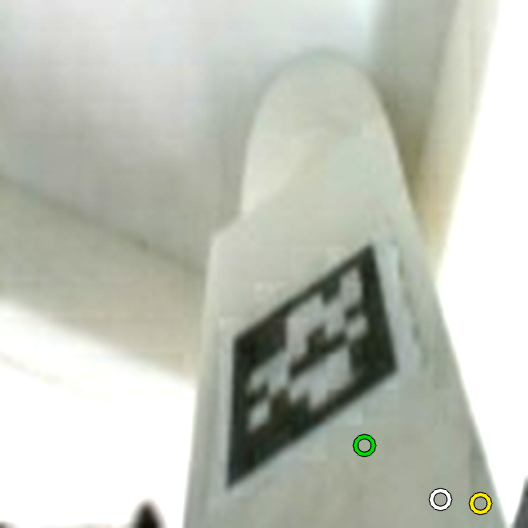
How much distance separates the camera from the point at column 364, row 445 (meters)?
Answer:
0.073 m
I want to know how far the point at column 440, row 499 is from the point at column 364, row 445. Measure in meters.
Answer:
0.011 m
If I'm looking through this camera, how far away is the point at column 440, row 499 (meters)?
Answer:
0.065 m
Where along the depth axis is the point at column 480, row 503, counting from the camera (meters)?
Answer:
0.062 m
